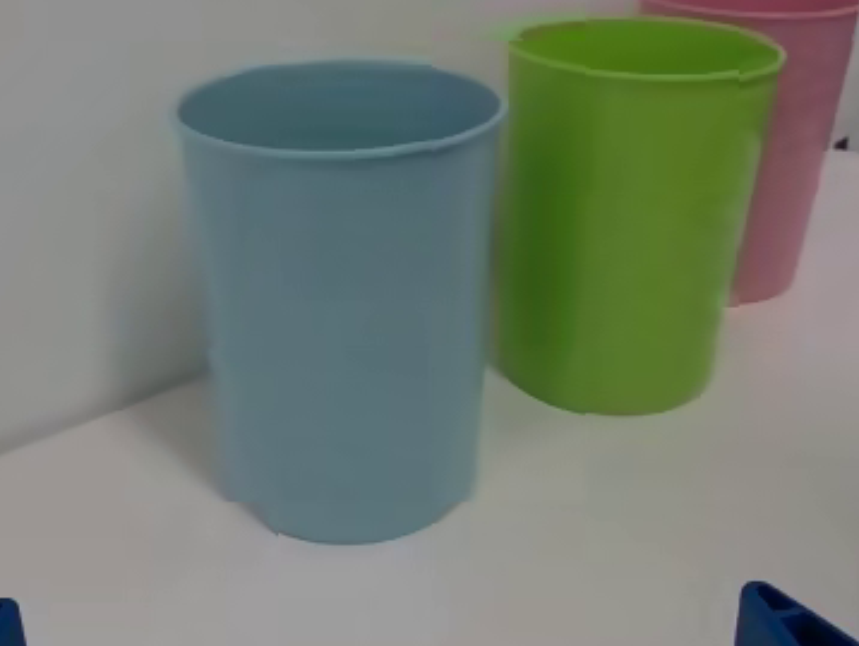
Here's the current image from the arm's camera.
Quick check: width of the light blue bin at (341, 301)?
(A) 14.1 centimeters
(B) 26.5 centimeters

A

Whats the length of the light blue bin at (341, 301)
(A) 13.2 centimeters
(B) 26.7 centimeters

B

